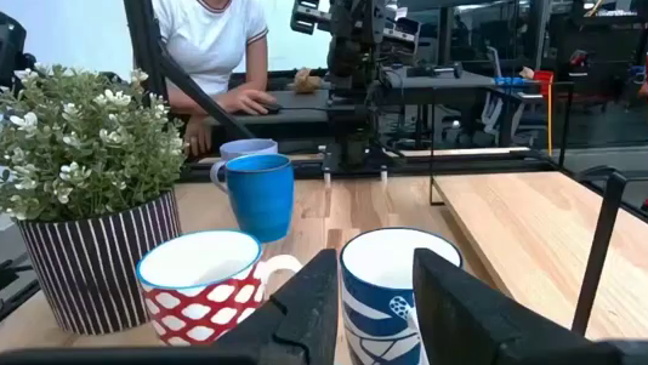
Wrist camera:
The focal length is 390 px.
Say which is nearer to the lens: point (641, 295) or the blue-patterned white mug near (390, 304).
Pretty sure it's the blue-patterned white mug near (390, 304).
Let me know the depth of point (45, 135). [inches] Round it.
Looks like 12in.
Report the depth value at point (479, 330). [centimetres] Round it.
Somewhere near 6cm.
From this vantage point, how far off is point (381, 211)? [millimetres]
Roughly 603mm.
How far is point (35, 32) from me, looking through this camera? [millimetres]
Roughly 2154mm from the viewpoint.
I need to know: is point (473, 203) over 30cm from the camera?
yes
